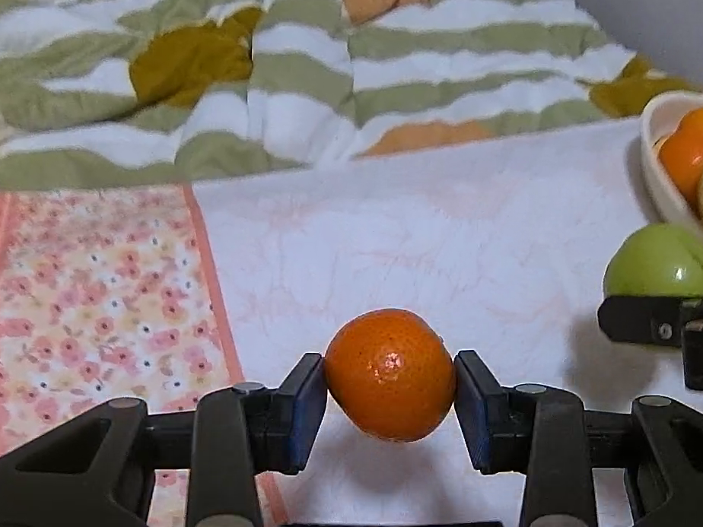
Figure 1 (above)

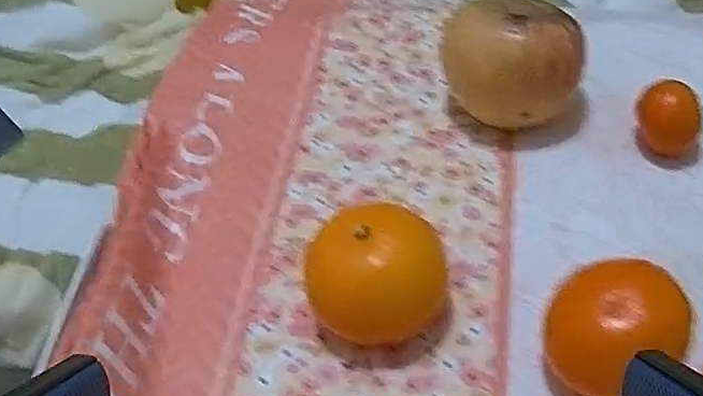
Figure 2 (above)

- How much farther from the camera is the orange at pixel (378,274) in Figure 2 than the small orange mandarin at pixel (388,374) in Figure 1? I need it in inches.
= 6.6
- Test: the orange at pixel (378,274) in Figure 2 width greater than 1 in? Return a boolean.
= True
